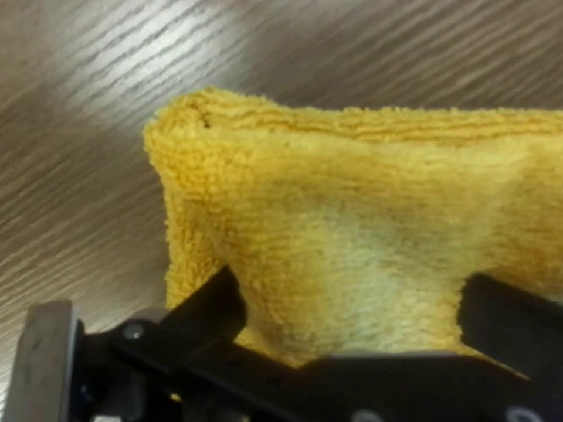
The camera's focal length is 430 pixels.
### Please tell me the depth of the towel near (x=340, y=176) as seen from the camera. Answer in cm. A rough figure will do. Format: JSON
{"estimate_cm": 13}

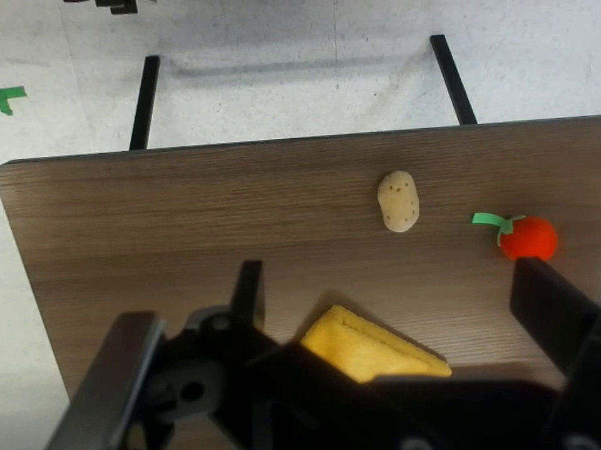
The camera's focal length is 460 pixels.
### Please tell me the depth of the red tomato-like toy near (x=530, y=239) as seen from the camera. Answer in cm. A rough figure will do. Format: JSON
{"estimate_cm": 44}

